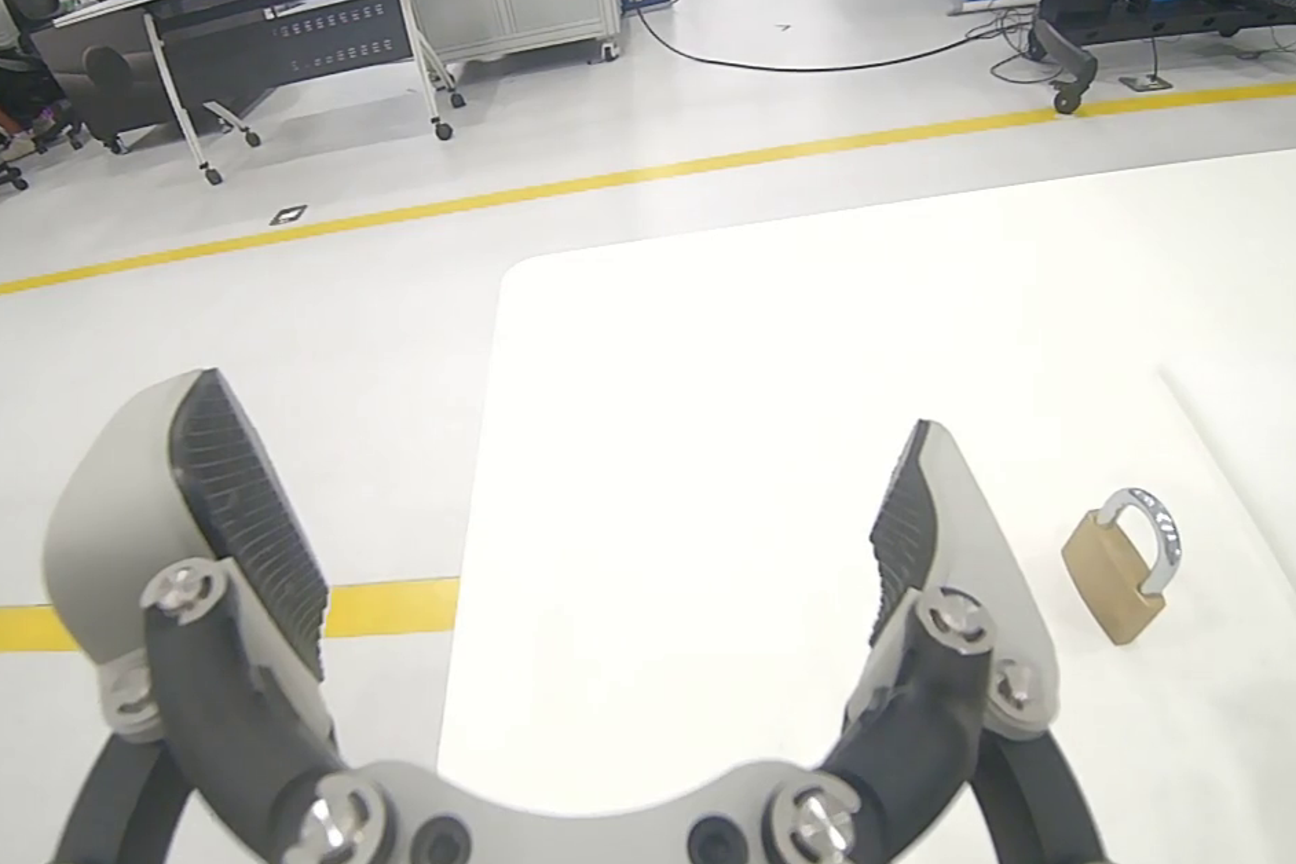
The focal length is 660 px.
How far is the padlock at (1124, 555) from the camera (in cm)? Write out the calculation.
Actual size: about 4.3 cm
Edge pixels: (1092, 511), (1163, 608)
Apparent size = sqrt((1163 - 1092)^2 + (608 - 511)^2) = 120 px
Depth = focal length * actual size / apparent size = 660 * 4.3 / 120 = 23.6 cm
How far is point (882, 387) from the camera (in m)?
0.374
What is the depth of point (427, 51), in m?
2.631
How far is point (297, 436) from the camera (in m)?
1.516
